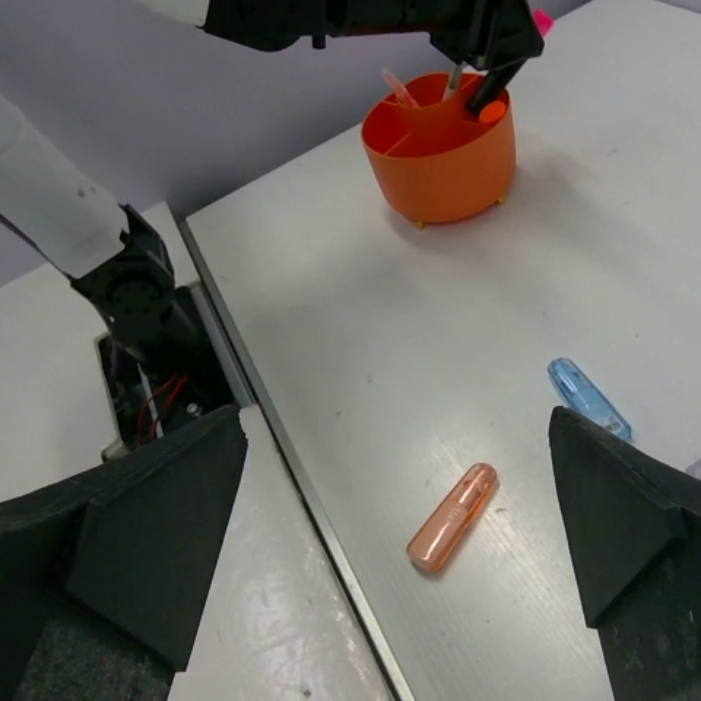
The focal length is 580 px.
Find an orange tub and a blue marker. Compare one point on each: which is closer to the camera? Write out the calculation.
Orange tub: pixel (441, 164), depth ≈ 51.7 cm
Blue marker: pixel (581, 395), depth ≈ 42.0 cm
Compare the depths: 42.0 < 51.7
Closer: blue marker
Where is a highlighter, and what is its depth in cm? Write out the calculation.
Position in the image: (431, 548)
Opposite edges: (417, 567), (491, 468)
Apparent size = √((491 − 417)² + (567 − 468)²) = 124 px
True size ≈ 8.5 cm
Distance = focal length × true size / apparent size = 580 × 8.5 / 124 = 39.8 cm
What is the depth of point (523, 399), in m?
0.445
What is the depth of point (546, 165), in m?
0.614
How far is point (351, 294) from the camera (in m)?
0.565
